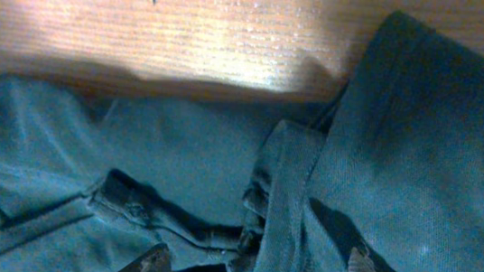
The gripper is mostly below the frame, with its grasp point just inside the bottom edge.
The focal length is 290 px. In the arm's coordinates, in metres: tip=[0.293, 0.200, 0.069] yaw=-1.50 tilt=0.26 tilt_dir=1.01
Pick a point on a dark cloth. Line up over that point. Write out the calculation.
Dark cloth: at (261, 185)
Spot straight below the gripper: (277, 218)
Offset right in the image ~ -0.009 m
Offset up in the image ~ 0.011 m
Image right, in the arm's axes = (cos(yaw), sin(yaw)) = (cos(-1.50), sin(-1.50)) = (0.071, -0.997)
Image up, in the arm's axes = (-sin(yaw), cos(yaw)) = (0.997, 0.071)
Move = offset right * image right + offset up * image up = -0.009 * (0.071, -0.997) + 0.011 * (0.997, 0.071) = (0.010, 0.010) m
Target = tip + move = (0.293, 0.200) + (0.010, 0.010) = (0.303, 0.210) m
Distance to move = sqrt(0.010**2 + 0.010**2) = 0.014 m
Lined up already (within 0.02 m)? 0.014 < 0.02, so yes
